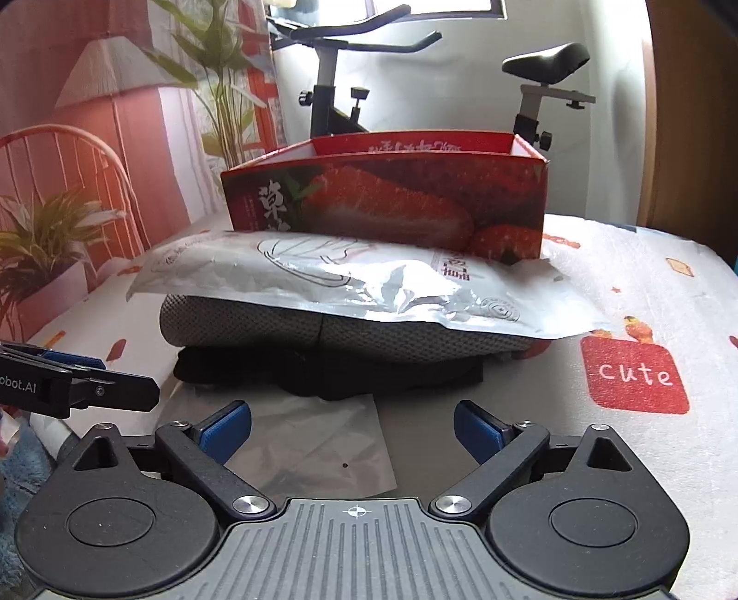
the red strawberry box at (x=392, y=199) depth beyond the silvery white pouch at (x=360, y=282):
0.11 m
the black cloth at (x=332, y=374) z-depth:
0.21 m
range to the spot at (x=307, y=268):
0.17 m
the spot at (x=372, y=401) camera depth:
0.21 m
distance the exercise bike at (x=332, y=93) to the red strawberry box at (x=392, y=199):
0.83 m
